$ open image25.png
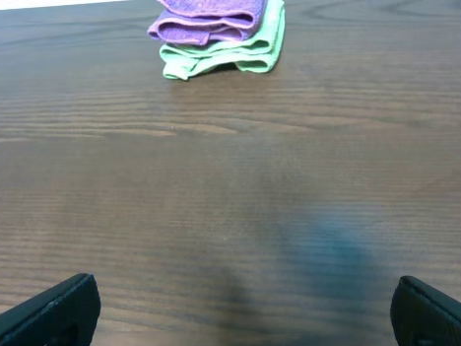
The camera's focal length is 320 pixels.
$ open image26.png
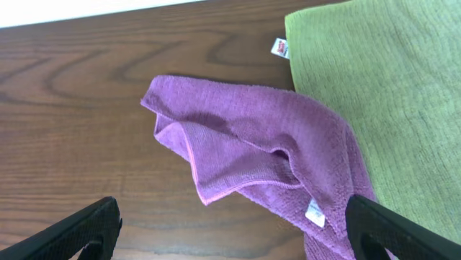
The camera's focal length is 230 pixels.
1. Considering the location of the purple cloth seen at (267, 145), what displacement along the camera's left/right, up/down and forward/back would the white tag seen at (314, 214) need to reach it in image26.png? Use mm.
left: 36 millimetres; up: 60 millimetres; forward: 47 millimetres
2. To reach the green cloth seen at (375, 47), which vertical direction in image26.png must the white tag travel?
up
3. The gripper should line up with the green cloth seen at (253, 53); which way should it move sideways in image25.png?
right
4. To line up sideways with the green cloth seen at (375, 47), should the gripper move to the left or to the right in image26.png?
right
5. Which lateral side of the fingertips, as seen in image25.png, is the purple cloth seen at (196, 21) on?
left
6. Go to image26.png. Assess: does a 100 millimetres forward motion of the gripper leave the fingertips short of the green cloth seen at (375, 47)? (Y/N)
Y
